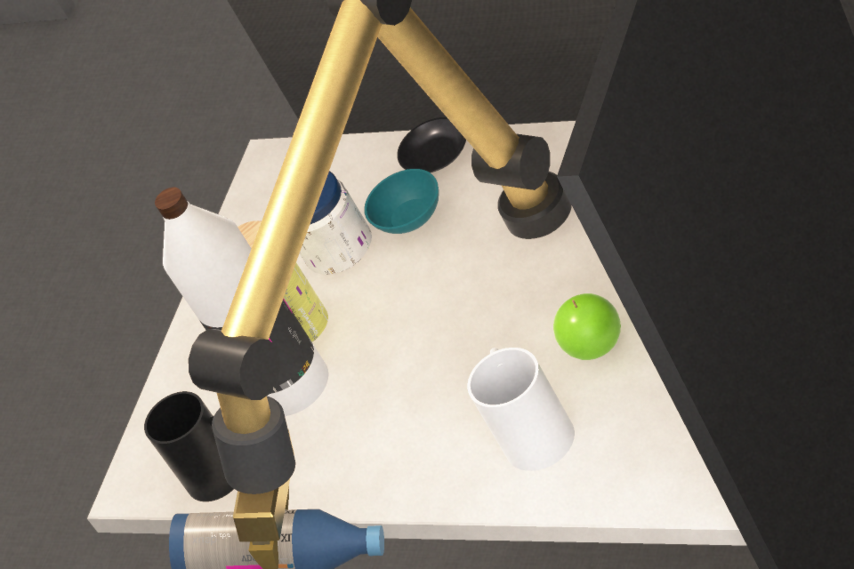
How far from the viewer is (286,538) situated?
8.926ft

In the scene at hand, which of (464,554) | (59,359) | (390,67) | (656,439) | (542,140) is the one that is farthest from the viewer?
(59,359)

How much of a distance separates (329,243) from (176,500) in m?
0.338

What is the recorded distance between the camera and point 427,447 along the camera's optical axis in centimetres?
288.2

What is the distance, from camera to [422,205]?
312.7 centimetres

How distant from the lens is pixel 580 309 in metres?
2.836

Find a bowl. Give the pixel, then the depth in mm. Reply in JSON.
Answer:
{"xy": [402, 201], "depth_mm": 3143}

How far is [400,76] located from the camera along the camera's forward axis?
10.931 ft

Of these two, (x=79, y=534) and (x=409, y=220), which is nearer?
(x=409, y=220)

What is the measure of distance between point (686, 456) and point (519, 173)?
39.1cm

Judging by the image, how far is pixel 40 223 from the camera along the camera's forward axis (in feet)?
15.699

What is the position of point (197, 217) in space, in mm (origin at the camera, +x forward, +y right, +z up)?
(2827, -235, 69)

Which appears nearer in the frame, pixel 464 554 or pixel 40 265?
pixel 464 554

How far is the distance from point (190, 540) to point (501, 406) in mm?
336

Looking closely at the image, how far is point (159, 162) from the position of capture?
4770 mm

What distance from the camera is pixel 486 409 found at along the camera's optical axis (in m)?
2.742

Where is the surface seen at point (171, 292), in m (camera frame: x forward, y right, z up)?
(4.532, -0.421, -0.014)

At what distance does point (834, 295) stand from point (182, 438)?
0.694 meters
